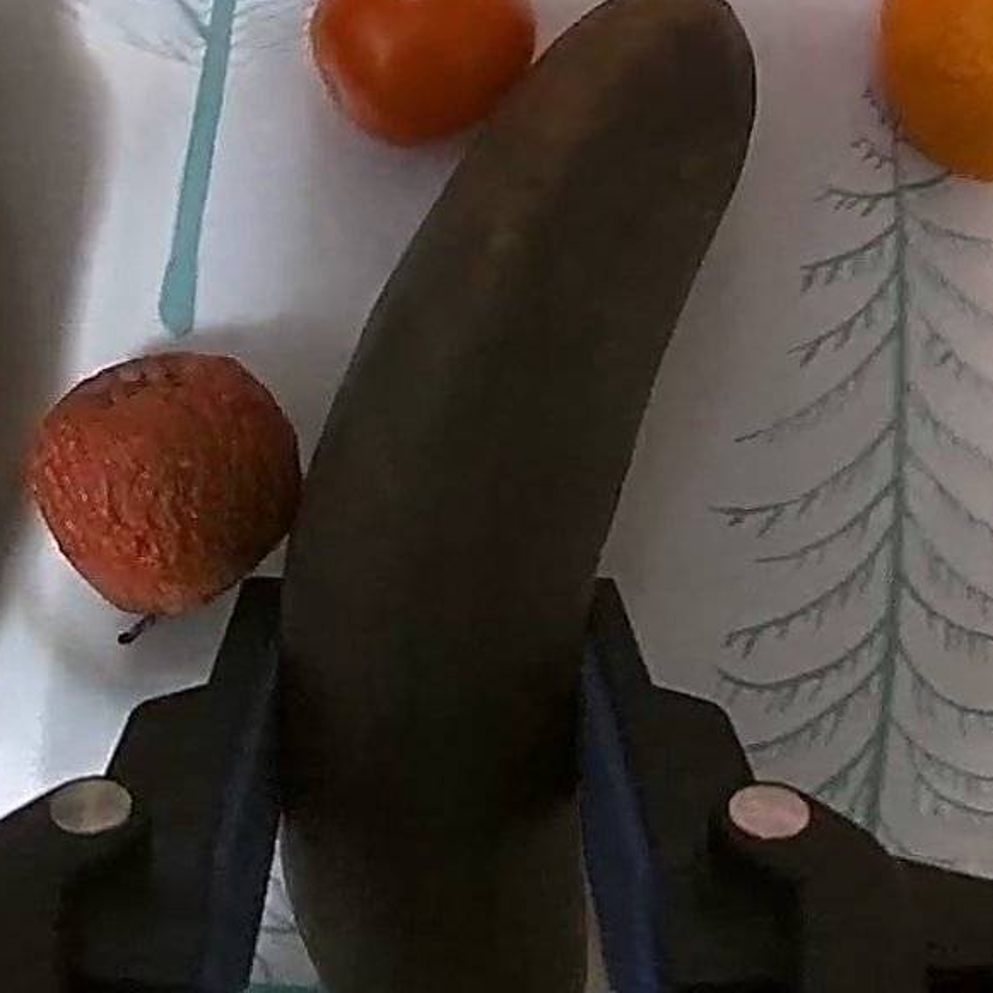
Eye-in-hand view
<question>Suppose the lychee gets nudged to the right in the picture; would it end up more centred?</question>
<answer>yes</answer>
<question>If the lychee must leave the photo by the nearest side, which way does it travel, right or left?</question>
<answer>left</answer>
